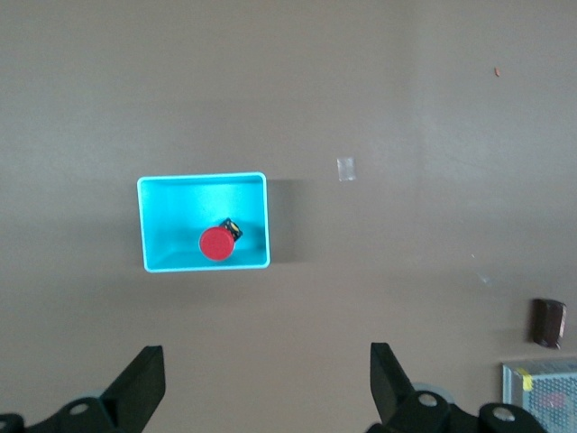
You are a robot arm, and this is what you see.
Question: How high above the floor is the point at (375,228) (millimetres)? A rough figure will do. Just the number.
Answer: 0

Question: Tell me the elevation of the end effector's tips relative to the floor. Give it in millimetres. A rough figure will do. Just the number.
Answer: 305

